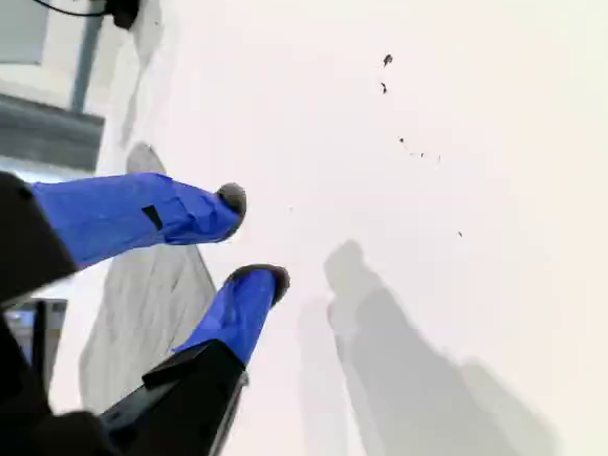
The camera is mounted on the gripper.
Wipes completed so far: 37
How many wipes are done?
37 wipes
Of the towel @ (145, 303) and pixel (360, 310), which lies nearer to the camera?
pixel (360, 310)
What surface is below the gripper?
A plain white surface with dark marks.
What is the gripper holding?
Nothing; it's open and empty.
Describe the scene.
A gripper with two fingers wrapped in blue tape and dark tips reaches over a white surface. The surface has a few small dark marks and a shadow cast across it. A grey cloth lies on the left, partly behind the fingers, with other blurry things near the top left corner.
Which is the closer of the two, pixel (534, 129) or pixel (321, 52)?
pixel (534, 129)
